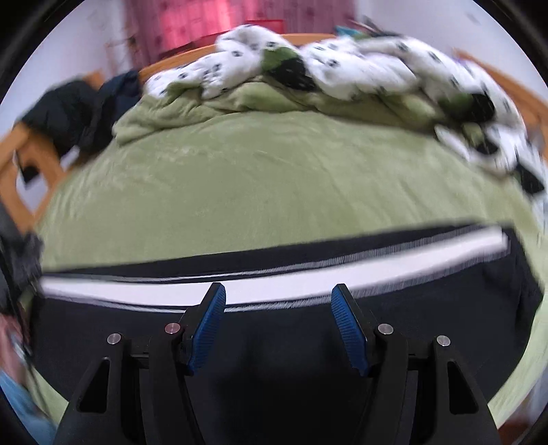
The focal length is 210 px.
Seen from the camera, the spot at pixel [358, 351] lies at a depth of 7.1 centimetres.
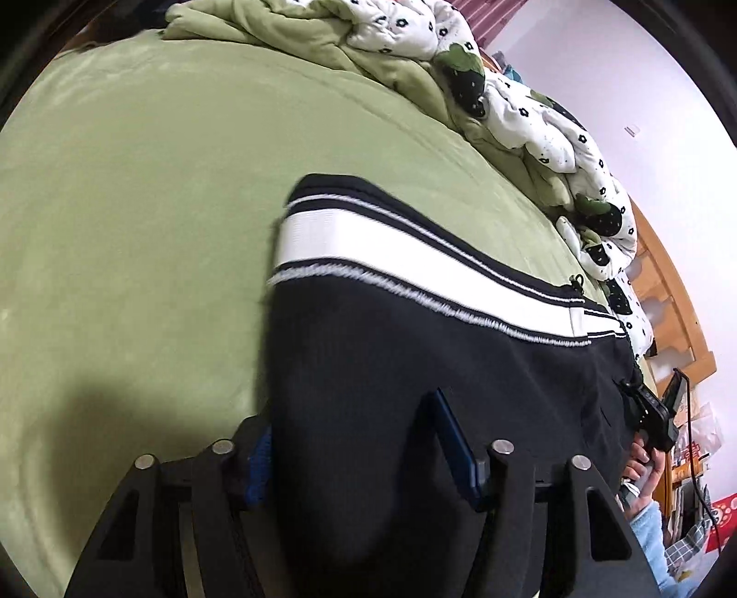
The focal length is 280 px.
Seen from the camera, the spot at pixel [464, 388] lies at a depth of 13.9 centimetres.
